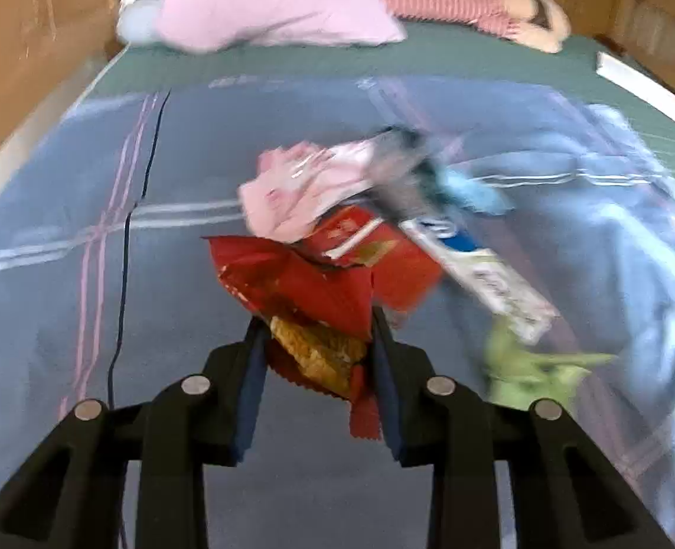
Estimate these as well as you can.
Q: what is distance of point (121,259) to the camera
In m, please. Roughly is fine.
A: 0.26
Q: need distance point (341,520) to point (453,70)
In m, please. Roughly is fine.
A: 0.66
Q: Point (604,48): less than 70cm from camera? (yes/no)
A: No
